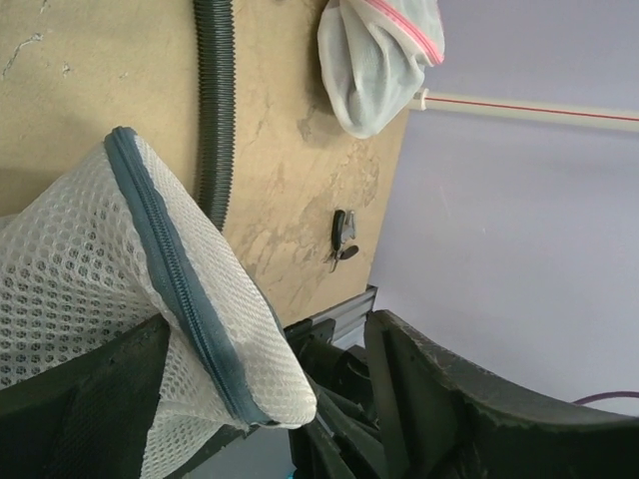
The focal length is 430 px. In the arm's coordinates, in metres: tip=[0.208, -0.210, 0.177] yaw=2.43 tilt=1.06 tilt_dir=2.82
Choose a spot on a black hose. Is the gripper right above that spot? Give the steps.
Black hose: pixel (214, 54)
Spot straight below the gripper: (5, 211)
Error right in the image ≈ 0.154 m
Error up in the image ≈ 0.068 m
Image right, in the arm's axes = (cos(yaw), sin(yaw)) = (cos(2.43), sin(2.43)) = (-0.757, 0.653)
Image up, in the arm's axes = (-sin(yaw), cos(yaw)) = (-0.653, -0.757)
Move = error right · image right + error up · image up = 0.154 · (-0.757, 0.653) + 0.068 · (-0.653, -0.757) = (-0.161, 0.049) m
New position = tip + move = (0.208, -0.210) + (-0.161, 0.049) = (0.047, -0.161) m
Length of the move = √((-0.161)² + 0.049²) = 0.168 m
Lined up (within 0.02 m)? 0.168 ≥ 0.02, so no
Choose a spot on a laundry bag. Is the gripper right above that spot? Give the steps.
Laundry bag: pixel (381, 40)
Spot straight below the gripper: (5, 211)
Error right in the image ≈ 0.298 m
Error up in the image ≈ 0.073 m
Image right, in the arm's axes = (cos(yaw), sin(yaw)) = (cos(2.43), sin(2.43)) = (-0.757, 0.653)
Image up, in the arm's axes = (-sin(yaw), cos(yaw)) = (-0.653, -0.757)
Move = error right · image right + error up · image up = 0.298 · (-0.757, 0.653) + 0.073 · (-0.653, -0.757) = (-0.273, 0.139) m
New position = tip + move = (0.208, -0.210) + (-0.273, 0.139) = (-0.065, -0.071) m
Length of the move = √((-0.273)² + 0.139²) = 0.306 m
Lined up (within 0.02 m)? 0.306 ≥ 0.02, so no
